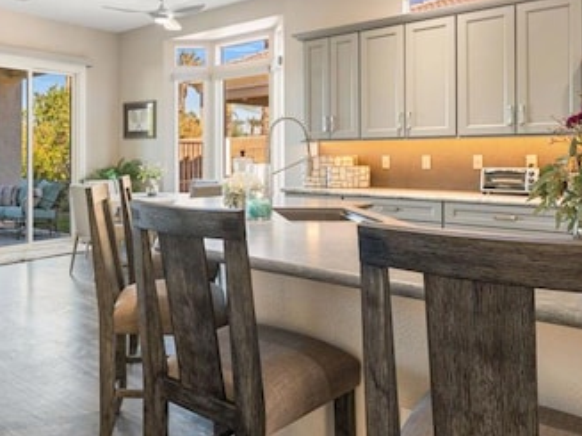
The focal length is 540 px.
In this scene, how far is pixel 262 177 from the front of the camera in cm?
262

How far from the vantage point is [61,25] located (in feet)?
22.0

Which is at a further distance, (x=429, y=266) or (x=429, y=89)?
(x=429, y=89)

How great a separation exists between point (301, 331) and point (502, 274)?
1075 mm

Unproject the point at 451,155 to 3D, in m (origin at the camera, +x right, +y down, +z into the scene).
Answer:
(1.35, -0.56, 4.99)

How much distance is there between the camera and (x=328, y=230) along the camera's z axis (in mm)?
2268

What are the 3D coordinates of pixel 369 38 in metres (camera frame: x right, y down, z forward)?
(0.68, -1.63, 4.94)

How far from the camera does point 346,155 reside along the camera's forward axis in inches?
217

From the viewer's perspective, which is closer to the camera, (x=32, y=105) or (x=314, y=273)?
(x=314, y=273)

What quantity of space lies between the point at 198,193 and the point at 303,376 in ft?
9.50

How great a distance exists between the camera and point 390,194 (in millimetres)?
4603

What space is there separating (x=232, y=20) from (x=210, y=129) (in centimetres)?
143

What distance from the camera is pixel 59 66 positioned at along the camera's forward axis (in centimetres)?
673

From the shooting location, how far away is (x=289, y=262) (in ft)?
5.16

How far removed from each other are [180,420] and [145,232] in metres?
1.48

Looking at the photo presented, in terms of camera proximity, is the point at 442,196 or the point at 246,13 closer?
the point at 442,196

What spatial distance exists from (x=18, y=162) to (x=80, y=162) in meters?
0.89

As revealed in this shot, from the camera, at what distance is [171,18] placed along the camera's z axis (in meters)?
5.34

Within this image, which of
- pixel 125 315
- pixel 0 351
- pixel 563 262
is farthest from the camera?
pixel 0 351

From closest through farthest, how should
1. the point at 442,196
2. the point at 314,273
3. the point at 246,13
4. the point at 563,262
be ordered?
the point at 563,262
the point at 314,273
the point at 442,196
the point at 246,13

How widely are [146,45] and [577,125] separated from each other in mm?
6819

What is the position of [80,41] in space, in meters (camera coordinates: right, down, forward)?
(-2.91, -2.45, 6.98)

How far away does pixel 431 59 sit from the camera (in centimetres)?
464
